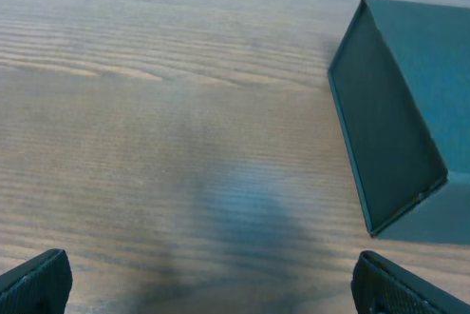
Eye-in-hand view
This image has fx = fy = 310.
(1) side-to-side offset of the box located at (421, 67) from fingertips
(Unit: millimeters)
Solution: right: 143 mm
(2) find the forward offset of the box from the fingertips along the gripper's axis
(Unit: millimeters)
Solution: 141 mm
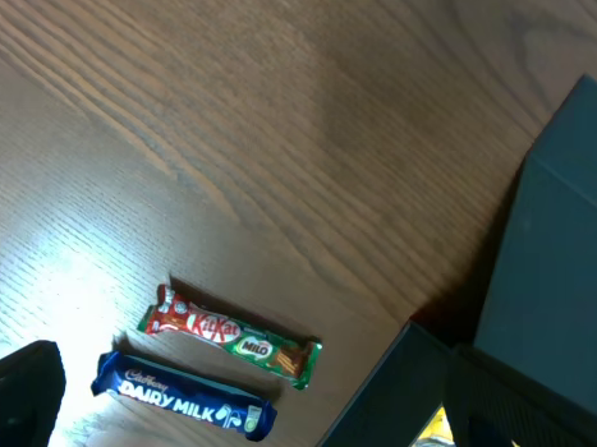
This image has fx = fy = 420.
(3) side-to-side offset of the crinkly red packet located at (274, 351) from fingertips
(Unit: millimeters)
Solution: right: 19 mm
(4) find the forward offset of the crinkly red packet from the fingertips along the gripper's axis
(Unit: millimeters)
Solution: 168 mm
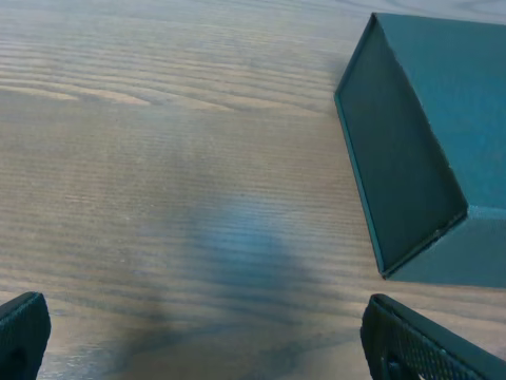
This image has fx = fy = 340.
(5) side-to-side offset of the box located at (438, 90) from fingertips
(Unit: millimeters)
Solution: right: 143 mm
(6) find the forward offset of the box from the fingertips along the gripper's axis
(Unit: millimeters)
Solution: 141 mm
